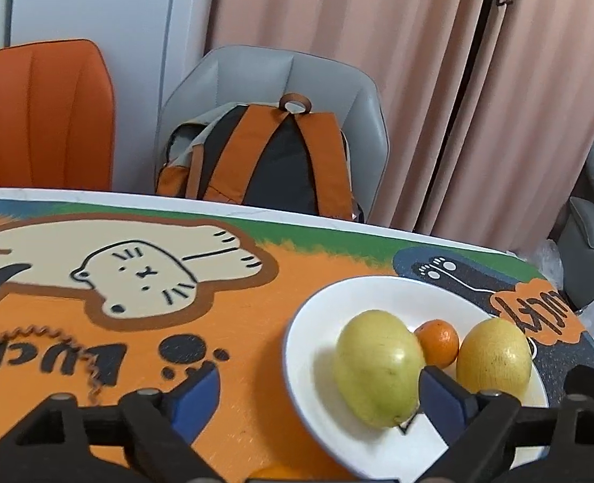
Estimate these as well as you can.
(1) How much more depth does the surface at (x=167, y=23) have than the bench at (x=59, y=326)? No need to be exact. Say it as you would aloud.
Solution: Fifty-eight centimetres
